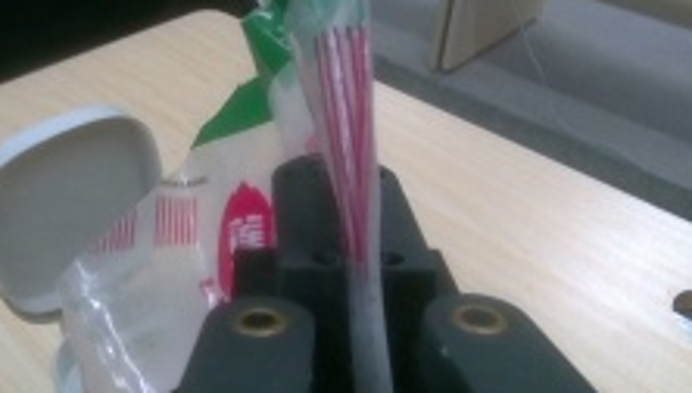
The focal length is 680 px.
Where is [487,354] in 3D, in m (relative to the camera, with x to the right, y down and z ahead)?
(0.013, 0.015, 0.068)

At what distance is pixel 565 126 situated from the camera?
1926 millimetres

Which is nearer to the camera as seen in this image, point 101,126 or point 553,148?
point 101,126

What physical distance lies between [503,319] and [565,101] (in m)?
2.061

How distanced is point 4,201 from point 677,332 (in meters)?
0.384

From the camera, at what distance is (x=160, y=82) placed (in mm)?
595

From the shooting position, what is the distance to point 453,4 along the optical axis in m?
1.894

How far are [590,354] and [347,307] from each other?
0.363 meters

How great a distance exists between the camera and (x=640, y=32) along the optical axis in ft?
7.964

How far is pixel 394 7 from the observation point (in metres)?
2.414

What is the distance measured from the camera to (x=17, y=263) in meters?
0.235

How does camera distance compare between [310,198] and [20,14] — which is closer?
[310,198]

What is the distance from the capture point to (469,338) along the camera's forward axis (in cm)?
7.0

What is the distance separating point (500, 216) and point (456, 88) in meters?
1.582

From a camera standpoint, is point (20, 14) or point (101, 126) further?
point (20, 14)

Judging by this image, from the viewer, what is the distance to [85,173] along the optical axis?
0.792 feet

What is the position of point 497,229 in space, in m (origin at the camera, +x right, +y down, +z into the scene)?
(0.102, 0.022, 0.486)
